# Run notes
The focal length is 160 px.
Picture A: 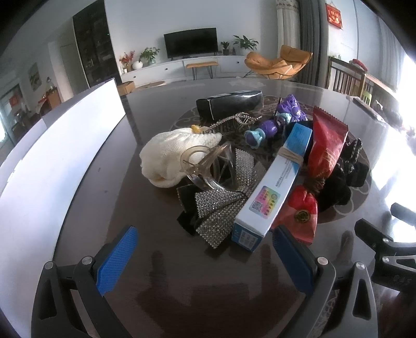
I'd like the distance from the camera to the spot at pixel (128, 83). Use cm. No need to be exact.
222 centimetres
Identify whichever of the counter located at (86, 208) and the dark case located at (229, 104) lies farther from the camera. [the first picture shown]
the dark case
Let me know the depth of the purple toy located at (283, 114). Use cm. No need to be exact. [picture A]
20 centimetres
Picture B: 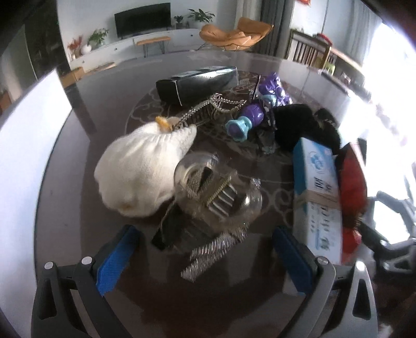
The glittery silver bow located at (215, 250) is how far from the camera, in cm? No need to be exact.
10 centimetres
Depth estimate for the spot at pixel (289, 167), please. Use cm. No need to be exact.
15 centimetres
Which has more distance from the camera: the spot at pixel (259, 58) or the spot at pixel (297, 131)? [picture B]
the spot at pixel (259, 58)
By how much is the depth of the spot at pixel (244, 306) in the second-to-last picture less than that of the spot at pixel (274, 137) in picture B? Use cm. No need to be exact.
7 centimetres
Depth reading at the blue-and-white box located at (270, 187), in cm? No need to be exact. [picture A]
12 centimetres
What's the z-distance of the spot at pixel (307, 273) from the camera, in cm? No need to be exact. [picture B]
6 centimetres
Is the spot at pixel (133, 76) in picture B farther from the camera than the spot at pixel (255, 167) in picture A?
yes
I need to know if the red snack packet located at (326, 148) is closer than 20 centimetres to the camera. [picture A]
yes
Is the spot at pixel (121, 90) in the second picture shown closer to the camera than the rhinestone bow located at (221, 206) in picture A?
no
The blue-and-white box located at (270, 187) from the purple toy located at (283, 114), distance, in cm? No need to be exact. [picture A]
15 centimetres
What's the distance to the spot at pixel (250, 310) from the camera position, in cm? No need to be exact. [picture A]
9 centimetres
